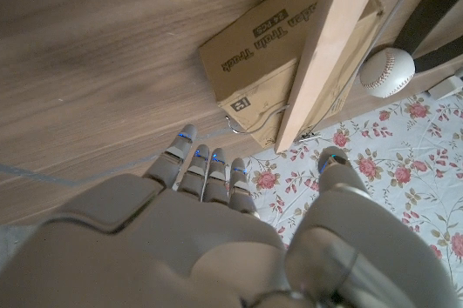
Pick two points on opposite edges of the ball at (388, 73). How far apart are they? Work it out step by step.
Real span ≈ 6.7 cm
Edge pixels: (373, 55), (401, 88)
Span in the image = √((401 − 373)² + (88 − 55)²) = 43 px
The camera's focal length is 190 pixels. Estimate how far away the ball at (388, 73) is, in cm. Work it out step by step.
Distance = focal length × real span ÷ span in the image = 190 × 6.7 ÷ 43 = 29.6 cm
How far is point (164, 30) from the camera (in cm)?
17.1
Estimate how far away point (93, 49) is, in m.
0.16
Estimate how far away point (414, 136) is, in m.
0.67
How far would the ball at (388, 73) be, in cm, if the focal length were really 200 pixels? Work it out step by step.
Distance = focal length × real span ÷ span in the image = 200 × 6.7 ÷ 43 = 31.2 cm
